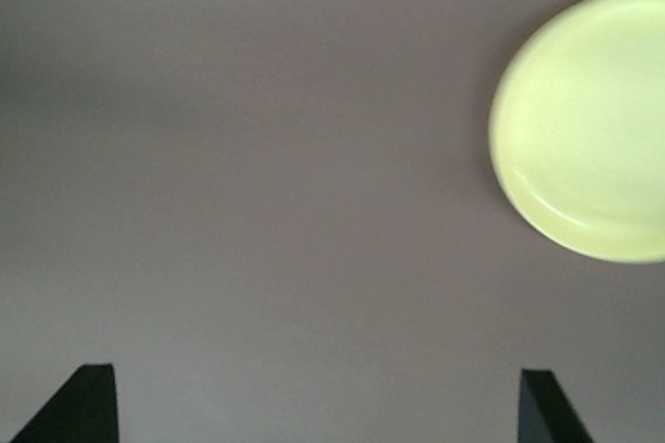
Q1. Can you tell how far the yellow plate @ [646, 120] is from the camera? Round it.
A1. 44 centimetres

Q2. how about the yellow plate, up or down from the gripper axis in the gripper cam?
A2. Up

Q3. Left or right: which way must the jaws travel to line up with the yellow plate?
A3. Right

